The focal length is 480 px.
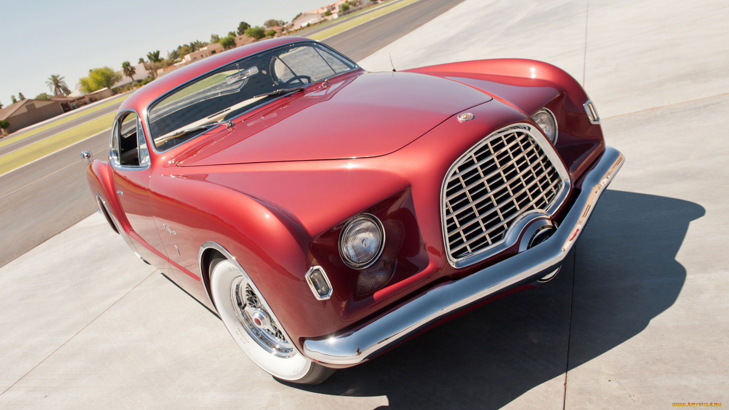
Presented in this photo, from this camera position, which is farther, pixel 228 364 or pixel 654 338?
pixel 228 364

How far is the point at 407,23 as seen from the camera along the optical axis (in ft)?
70.1

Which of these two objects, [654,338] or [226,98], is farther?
[226,98]

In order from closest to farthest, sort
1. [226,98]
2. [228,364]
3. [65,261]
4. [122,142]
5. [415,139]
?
1. [415,139]
2. [228,364]
3. [226,98]
4. [122,142]
5. [65,261]

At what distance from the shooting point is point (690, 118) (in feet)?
13.3

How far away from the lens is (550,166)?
2318 millimetres

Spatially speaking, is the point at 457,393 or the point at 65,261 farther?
the point at 65,261

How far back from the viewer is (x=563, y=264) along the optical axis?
9.03 feet

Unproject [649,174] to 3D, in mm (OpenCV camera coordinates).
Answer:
(2060, -218, 3434)

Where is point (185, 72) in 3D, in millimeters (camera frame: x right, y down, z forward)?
(-1291, -959, 3438)

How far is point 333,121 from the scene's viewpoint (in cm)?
246

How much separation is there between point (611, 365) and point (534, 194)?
0.79 m

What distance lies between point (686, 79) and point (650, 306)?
3.76 m

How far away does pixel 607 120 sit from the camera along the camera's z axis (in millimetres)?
4633

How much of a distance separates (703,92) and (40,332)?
19.9 feet

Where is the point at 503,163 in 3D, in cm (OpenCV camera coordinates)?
(62, -19, 210)

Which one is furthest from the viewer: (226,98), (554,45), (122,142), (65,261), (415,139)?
(554,45)

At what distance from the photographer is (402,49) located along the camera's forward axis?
13898 mm

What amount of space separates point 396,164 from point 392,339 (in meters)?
0.70

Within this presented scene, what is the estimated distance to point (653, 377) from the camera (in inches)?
73.5

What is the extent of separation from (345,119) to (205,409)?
64.1 inches

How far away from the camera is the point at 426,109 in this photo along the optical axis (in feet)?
7.52

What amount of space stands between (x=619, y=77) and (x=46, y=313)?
6.39 meters
